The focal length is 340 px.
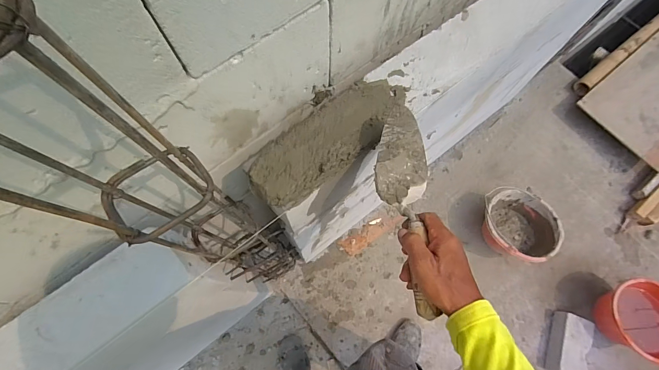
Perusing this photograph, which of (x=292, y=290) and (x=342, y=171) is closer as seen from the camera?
(x=342, y=171)

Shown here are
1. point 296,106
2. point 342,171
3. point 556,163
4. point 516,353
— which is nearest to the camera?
point 516,353

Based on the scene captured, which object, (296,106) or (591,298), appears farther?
(591,298)

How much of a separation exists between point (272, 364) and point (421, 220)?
1.002m

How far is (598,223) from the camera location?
1.344 meters

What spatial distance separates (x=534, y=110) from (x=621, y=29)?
2.503 feet

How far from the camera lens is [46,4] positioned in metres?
0.245

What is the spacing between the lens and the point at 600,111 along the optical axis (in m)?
1.415

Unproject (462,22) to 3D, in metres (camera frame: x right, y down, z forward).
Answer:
(0.229, -0.281, 0.587)

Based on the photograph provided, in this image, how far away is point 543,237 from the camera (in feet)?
3.984

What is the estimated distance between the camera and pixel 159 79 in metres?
0.365

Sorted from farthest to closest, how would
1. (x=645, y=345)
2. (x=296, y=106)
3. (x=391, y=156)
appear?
(x=645, y=345)
(x=296, y=106)
(x=391, y=156)

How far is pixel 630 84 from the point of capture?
4.815 feet

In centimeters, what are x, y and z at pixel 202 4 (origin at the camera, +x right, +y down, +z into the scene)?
(-12.4, -17.6, 33.3)

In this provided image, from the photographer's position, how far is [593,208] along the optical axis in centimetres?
135.6

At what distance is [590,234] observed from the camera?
1326 mm

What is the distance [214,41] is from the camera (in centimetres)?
38.0

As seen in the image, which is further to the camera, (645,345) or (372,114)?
(645,345)

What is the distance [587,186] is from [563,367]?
0.707m

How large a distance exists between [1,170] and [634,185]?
6.233ft

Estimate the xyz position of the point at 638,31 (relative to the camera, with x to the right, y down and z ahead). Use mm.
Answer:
(1495, -747, 1651)

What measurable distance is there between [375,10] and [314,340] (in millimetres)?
1071

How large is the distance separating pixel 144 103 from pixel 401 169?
1.050ft
